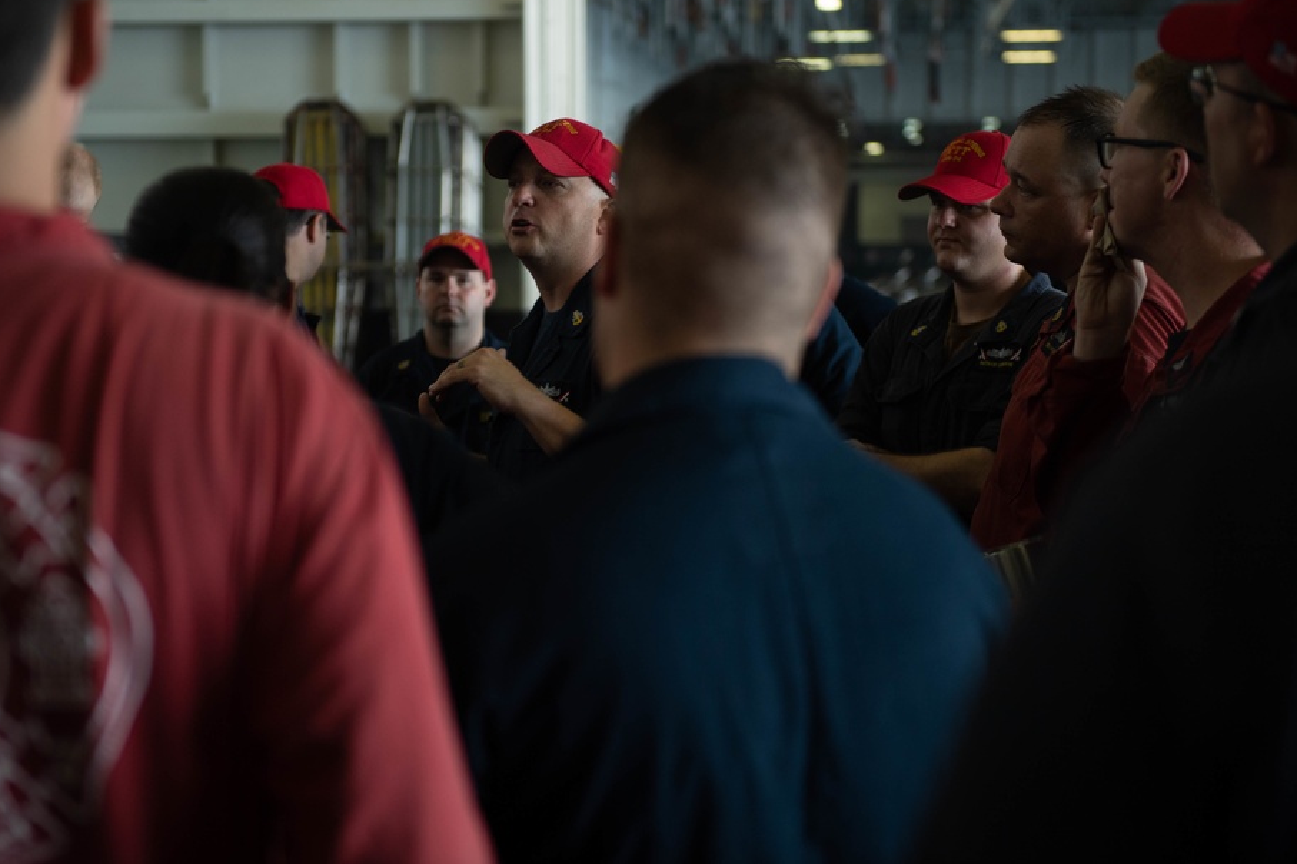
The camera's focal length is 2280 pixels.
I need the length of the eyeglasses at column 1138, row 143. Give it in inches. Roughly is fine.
About 7 in
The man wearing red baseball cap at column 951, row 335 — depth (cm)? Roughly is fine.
About 396 cm
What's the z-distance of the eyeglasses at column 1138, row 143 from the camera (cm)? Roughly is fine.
About 325 cm
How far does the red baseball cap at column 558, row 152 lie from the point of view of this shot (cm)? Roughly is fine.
About 400 cm
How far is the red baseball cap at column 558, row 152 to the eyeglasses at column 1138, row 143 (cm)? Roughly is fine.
About 113 cm
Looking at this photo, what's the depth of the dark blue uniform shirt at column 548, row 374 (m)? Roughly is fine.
About 3.80 m
